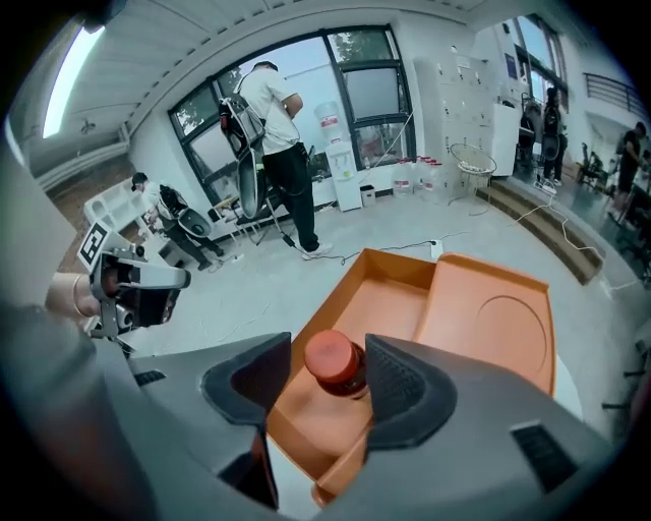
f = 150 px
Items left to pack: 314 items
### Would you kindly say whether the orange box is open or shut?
The orange box is open.

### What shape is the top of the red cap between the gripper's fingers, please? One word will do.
Round

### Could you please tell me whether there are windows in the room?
Yes, there are windows in the room.

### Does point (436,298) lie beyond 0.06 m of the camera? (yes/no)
yes

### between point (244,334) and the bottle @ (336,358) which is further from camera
point (244,334)

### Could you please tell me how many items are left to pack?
There are 314 items left to pack.

